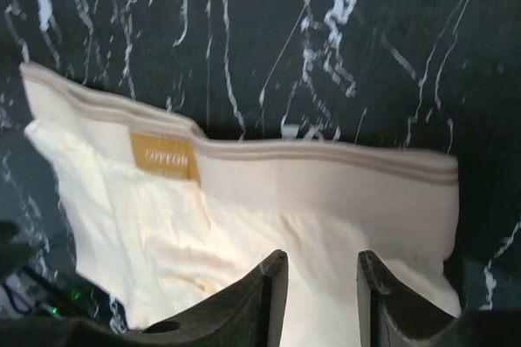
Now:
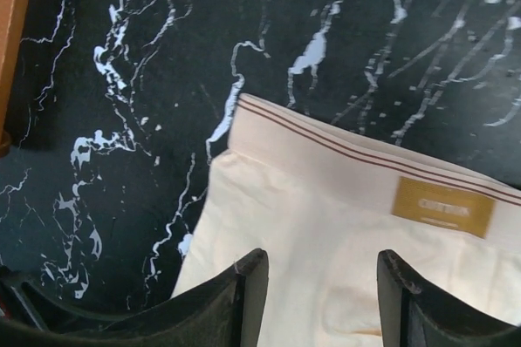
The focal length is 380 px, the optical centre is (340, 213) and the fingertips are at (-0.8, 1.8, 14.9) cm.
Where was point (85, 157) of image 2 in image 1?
out of view
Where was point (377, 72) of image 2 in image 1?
[85, 10]
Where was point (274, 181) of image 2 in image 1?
[68, 142]
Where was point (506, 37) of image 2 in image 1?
out of view
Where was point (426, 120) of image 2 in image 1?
[135, 52]
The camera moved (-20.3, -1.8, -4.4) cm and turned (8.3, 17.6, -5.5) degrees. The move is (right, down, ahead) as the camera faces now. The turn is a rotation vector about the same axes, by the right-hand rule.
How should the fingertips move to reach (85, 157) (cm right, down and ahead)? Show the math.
Match in image 1: out of view, so can't triangulate
Depth by eye ≈ 28.2 cm
Right of the camera ≈ -19.1 cm
Down from the camera ≈ -4.2 cm
From the fingertips = (right, down, depth) - fingertips = (-19.1, -4.2, 28.2) - (-0.8, 1.8, 14.9) = (-18.3, -6.0, 13.3) cm
Between the fingers? no
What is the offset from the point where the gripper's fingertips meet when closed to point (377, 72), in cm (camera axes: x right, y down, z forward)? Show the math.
Match in image 1: (85, 10)
Lens distortion: small
With the camera's turn undone = (85, 10) rotated by (-8.3, -17.6, 5.5) degrees = (-75, -5)
Shift in x = -75 - 377 = -452 px
Pixels from centre = -75 - 340 = -415 px
Depth = (focal length × move right - pixels from centre × move ahead) / shift = (380 × (-20.3) - (-415) × (-4.4)) / (-452) = (-7714 - 1826) / (-452) = -9540 / (-452) = 21.1 cm
Right of the camera = (x - centre x) × depth / focal length = (377 - 340) × 21.1 / 380 = 2.1 cm
Down from the camera = (y - centre y) × depth / focal length = (72 - 213) × 21.1 / 380 = -7.8 cm
From the fingertips = (right, down, depth) - fingertips = (2.1, -7.8, 21.1) - (-0.8, 1.8, 14.9) = (2.9, -9.6, 6.2) cm
Between the fingers? no
